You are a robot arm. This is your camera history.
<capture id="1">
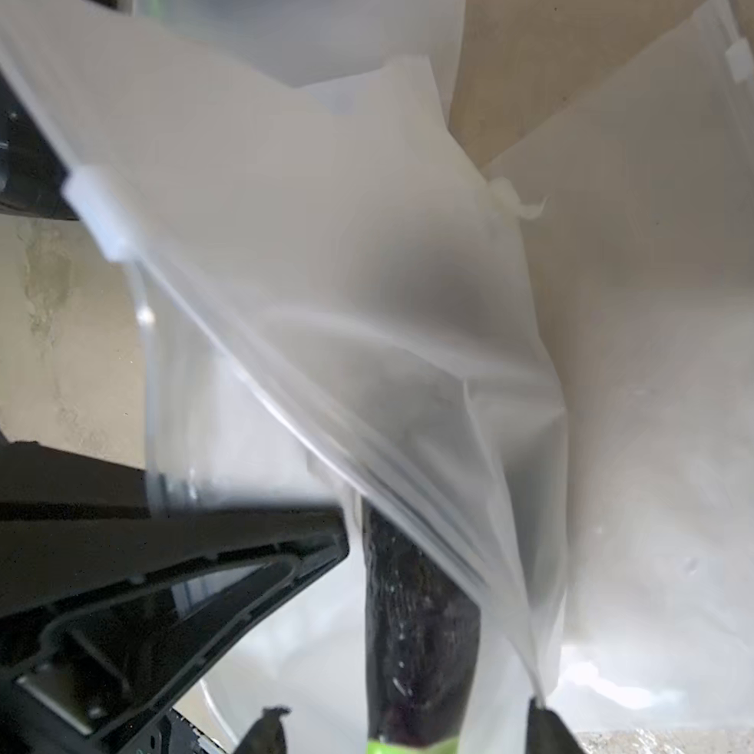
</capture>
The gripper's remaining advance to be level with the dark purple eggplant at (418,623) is 30 millimetres.
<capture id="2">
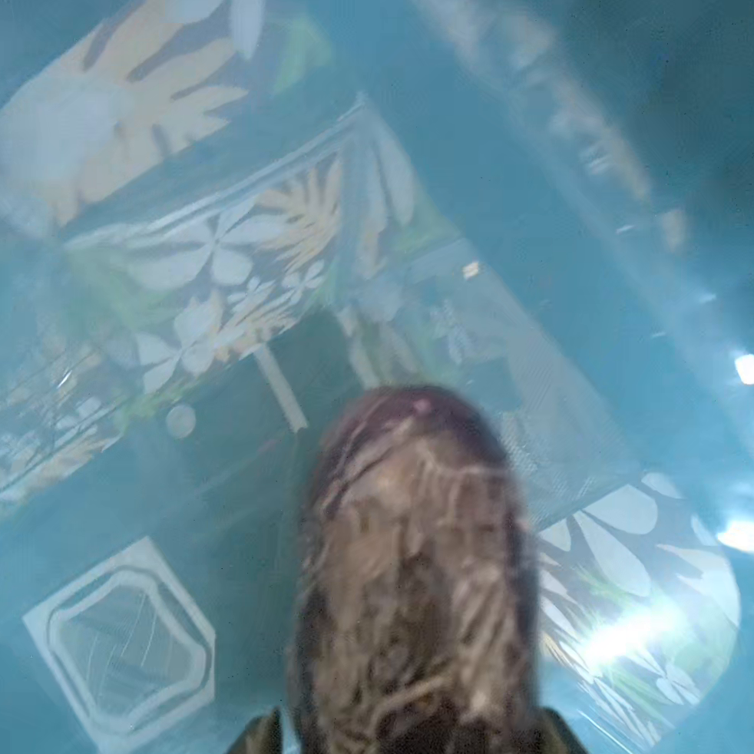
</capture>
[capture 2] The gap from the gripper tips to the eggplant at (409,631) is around 33 millimetres.
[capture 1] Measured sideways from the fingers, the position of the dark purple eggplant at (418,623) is 3 millimetres right.
